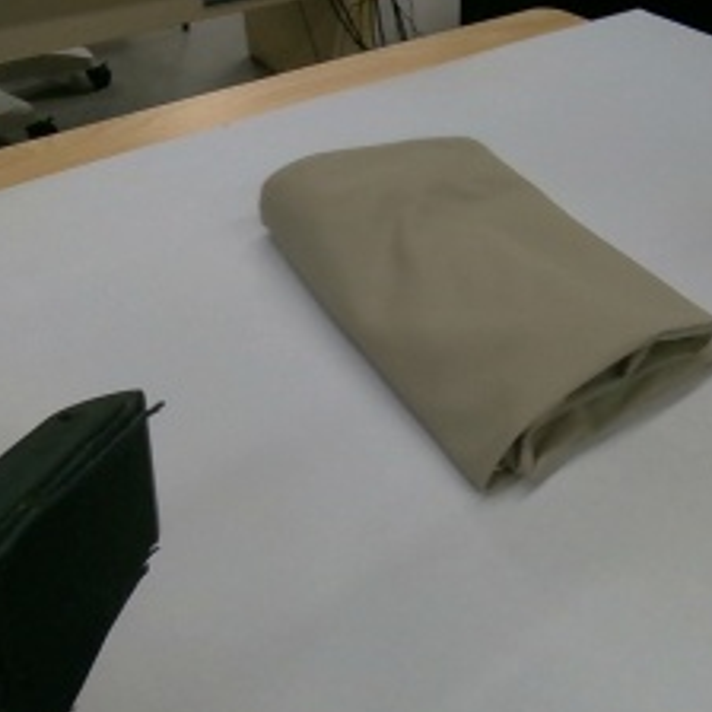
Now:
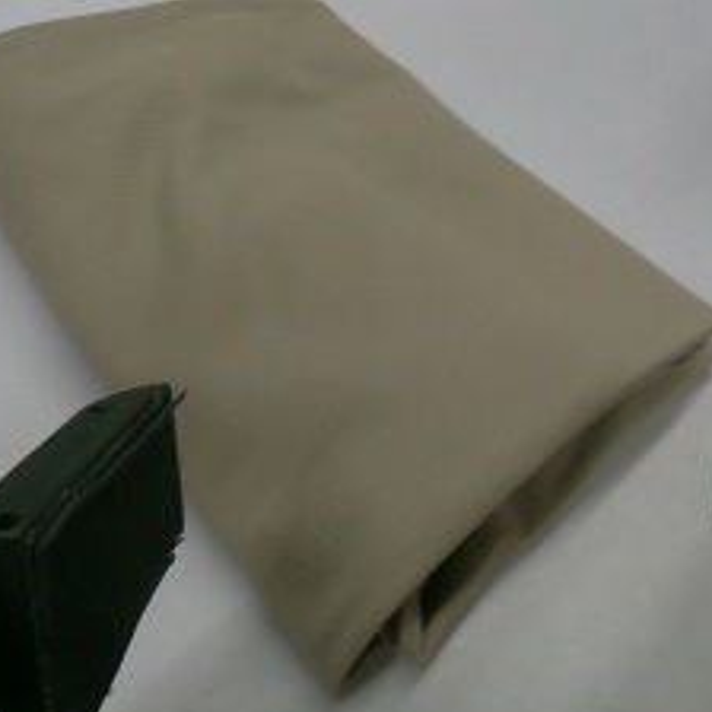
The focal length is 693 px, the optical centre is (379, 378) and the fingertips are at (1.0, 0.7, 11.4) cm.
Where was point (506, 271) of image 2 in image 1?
[584, 286]
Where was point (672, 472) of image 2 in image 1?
[694, 419]
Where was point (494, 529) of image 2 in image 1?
[573, 419]
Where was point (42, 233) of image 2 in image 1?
[327, 258]
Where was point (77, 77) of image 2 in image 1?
[349, 180]
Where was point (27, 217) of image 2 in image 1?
[318, 250]
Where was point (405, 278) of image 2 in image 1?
[527, 286]
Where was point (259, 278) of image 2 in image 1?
[448, 284]
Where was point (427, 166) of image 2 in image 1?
[542, 234]
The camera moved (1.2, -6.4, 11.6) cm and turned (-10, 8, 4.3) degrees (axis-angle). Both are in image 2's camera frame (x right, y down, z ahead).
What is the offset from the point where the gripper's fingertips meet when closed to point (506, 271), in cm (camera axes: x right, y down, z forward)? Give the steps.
Match in image 1: (584, 286)
Lens distortion: small
Without the rotation = (584, 286) rotated by (10, -8, -4.3) degrees = (476, 152)
Parallax in y = 152 - 271 = -119 px
Pixels from centre = 152 - 378 = -226 px
Depth = (focal length * move down - pixels from centre * move ahead) / parallax = (693 * (-6.4) - (-226) * 11.6) / (-119) = (-4435.2 - (-2621.6)) / (-119) = -1813.6 / (-119) = 15.2 cm
Right of the camera = (x - centre x) * depth / focal length = (506 - 379) * 15.2 / 693 = 2.8 cm
Down from the camera = (y - centre y) * depth / focal length = (271 - 378) * 15.2 / 693 = -2.3 cm
From the fingertips = (right, down, depth) - fingertips = (2.8, -2.3, 15.2) - (1.0, 0.7, 11.4) = (1.8, -3.0, 3.8) cm
If I closed now, would that point be between the fingertips? no
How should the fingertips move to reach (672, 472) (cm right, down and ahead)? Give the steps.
Match in image 1: (694, 419)
Lens distortion: small
Without the rotation = (694, 419) rotated by (10, -8, -4.3) degrees = (583, 279)
Parallax in y = 279 - 472 = -193 px
Pixels from centre = 279 - 378 = -99 px
Depth = (focal length * move down - pixels from centre * move ahead) / parallax = (693 * (-6.4) - (-99) * 11.6) / (-193) = (-4435.2 - (-1148.4)) / (-193) = -3286.8 / (-193) = 17.0 cm
Right of the camera = (x - centre x) * depth / focal length = (672 - 379) * 17.0 / 693 = 7.2 cm
Down from the camera = (y - centre y) * depth / focal length = (472 - 378) * 17.0 / 693 = 2.3 cm
From the fingertips = (right, down, depth) - fingertips = (7.2, 2.3, 17.0) - (1.0, 0.7, 11.4) = (6.2, 1.6, 5.6) cm
If I closed now, would that point be between the fingertips? no
